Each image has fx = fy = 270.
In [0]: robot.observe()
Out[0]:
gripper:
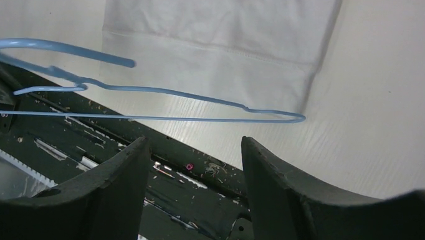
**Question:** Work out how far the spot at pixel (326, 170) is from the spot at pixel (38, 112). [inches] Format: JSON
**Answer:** {"estimate_in": 17.6}

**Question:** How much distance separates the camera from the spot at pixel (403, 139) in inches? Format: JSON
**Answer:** {"estimate_in": 11.9}

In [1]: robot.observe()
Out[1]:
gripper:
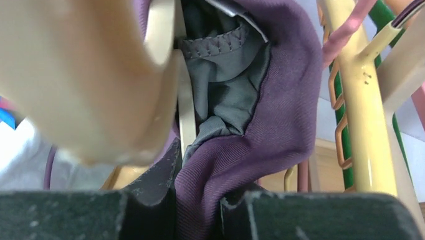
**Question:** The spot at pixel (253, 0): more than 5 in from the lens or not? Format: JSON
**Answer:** {"estimate": false}

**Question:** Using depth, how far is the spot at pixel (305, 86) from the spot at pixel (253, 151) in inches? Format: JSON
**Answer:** {"estimate_in": 1.1}

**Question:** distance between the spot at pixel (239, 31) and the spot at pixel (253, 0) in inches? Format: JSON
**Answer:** {"estimate_in": 0.4}

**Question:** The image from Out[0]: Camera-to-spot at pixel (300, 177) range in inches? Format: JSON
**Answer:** {"estimate_in": 3.6}

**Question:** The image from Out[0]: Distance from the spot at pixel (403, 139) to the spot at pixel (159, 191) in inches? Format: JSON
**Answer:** {"estimate_in": 12.1}

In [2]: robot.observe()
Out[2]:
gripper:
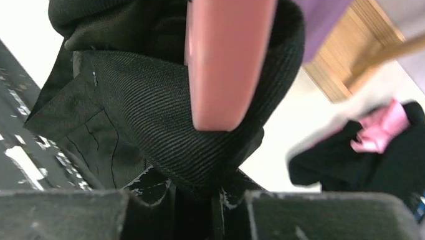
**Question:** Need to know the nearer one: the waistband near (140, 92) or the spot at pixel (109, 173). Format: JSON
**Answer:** {"estimate": "waistband near (140, 92)"}

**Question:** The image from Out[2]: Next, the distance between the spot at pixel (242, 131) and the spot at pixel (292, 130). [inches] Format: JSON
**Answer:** {"estimate_in": 21.5}

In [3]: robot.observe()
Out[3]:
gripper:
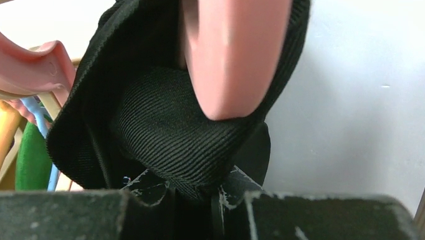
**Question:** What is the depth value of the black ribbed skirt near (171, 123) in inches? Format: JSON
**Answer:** {"estimate_in": 3.0}

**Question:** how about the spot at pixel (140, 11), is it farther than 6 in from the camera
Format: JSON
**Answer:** {"estimate": false}

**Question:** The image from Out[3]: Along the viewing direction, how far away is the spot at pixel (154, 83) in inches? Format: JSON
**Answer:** {"estimate_in": 3.2}

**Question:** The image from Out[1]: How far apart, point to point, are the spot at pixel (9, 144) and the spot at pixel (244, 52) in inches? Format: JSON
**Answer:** {"estimate_in": 30.0}

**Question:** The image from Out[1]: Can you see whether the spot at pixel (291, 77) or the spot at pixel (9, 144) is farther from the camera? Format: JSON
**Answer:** {"estimate": "spot at pixel (9, 144)"}

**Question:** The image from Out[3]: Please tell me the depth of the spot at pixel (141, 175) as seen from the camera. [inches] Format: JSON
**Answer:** {"estimate_in": 3.5}

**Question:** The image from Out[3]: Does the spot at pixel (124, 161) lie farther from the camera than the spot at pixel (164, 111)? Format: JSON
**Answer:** {"estimate": true}

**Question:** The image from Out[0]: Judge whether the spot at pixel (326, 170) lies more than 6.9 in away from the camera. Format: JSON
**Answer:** {"estimate": true}

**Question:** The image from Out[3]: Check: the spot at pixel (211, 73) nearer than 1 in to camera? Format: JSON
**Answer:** {"estimate": false}

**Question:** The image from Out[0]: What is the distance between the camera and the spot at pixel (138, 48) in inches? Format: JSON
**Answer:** {"estimate_in": 15.0}

